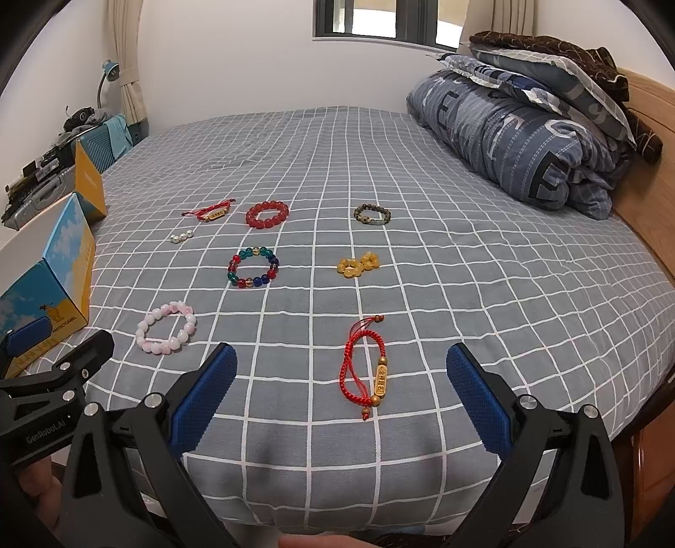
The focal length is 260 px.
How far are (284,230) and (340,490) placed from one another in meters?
0.322

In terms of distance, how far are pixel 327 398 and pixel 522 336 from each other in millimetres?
209

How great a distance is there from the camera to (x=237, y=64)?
2.781 feet

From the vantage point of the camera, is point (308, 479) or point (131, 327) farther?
point (131, 327)

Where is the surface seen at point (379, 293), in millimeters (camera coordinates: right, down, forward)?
(37, 19, 275)

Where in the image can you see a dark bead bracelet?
(372, 214)

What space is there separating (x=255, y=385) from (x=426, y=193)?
1.498 ft

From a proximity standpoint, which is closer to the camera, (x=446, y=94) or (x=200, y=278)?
(x=200, y=278)

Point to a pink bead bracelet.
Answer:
(166, 328)

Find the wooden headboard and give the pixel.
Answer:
(643, 193)

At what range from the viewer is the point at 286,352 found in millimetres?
216

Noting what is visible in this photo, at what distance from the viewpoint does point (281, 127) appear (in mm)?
904

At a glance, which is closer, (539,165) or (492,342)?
(492,342)

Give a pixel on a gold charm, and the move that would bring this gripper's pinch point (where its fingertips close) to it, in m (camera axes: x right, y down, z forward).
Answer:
(381, 380), offset (0.028, 0.047, 0.063)

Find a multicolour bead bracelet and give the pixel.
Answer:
[253,267]

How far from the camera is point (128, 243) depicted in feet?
1.091

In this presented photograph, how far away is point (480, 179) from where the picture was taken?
625 mm

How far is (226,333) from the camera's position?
225 millimetres

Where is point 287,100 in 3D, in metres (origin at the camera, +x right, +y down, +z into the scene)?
(-0.266, -0.824, 1.005)

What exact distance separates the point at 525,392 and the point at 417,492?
0.131 meters

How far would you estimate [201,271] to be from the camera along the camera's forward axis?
28.8 cm

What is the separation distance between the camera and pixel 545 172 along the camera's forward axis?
15.32 inches

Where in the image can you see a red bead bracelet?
[267, 214]
